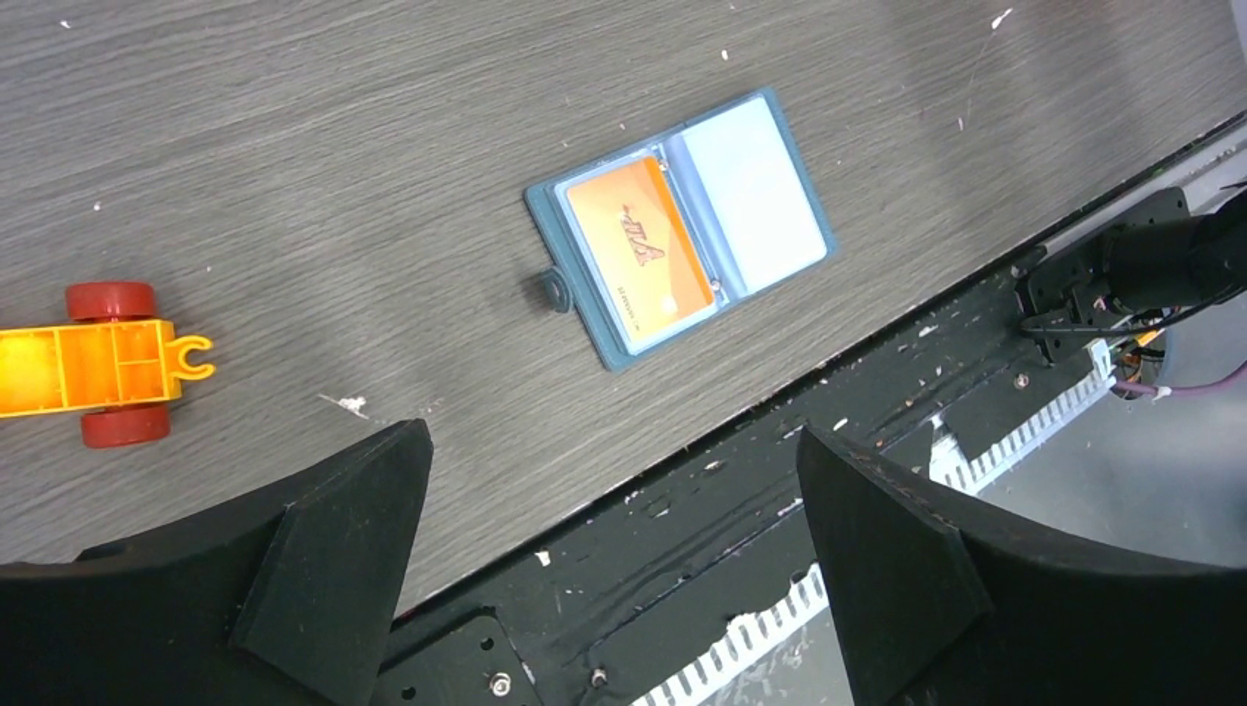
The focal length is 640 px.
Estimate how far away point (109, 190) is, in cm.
25.7
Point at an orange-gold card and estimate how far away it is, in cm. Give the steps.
Pixel: (621, 202)
Endpoints: (609, 172), (674, 323)
Size in the image = √((674 - 609)² + (323 - 172)²) = 164 px
Real size ≈ 8.5 cm
Distance from the camera = focal length × real size / size in the image = 640 × 8.5 / 164 = 33.2 cm
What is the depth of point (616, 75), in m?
0.339
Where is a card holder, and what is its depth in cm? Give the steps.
Pixel: (681, 221)
Endpoints: (639, 143), (712, 315)
Size in the image = √((712 - 639)² + (315 - 143)²) = 187 px
Real size ≈ 9.9 cm
Distance from the camera = focal length × real size / size in the image = 640 × 9.9 / 187 = 33.9 cm
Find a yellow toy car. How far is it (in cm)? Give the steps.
Pixel: (102, 364)
Endpoints: (107, 283), (107, 447)
Size in the image = 447 - 283 = 164 px
Real size ≈ 6.1 cm
Distance from the camera = focal length × real size / size in the image = 640 × 6.1 / 164 = 23.8 cm
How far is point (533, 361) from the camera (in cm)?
32.2
